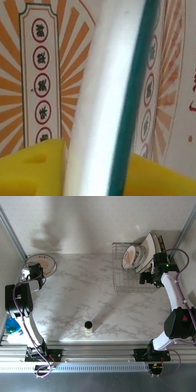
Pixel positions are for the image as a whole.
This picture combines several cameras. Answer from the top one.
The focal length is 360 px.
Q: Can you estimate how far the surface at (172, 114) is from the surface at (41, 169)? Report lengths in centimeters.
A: That's roughly 12.5 centimeters.
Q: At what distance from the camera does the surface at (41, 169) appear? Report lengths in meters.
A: That's 0.077 meters.
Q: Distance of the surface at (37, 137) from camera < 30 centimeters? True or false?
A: true
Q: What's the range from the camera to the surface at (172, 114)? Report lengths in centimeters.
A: Roughly 19.2 centimeters from the viewpoint.
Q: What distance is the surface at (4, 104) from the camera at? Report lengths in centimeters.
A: Its depth is about 16.3 centimeters.
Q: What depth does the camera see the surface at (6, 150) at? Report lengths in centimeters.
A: The camera is 16.7 centimeters from the surface at (6, 150).
